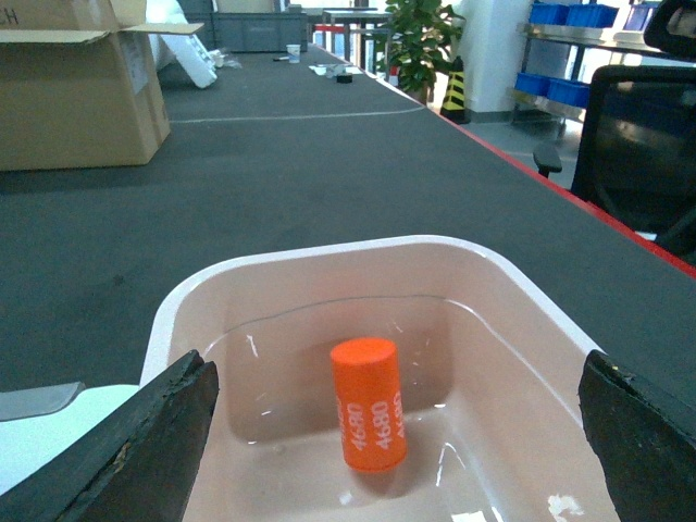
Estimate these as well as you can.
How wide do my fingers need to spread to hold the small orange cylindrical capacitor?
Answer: Around 1.8 inches across.
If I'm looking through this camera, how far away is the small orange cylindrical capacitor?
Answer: About 11.9 inches from the camera.
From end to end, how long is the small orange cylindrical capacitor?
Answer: 3.8 inches, roughly.
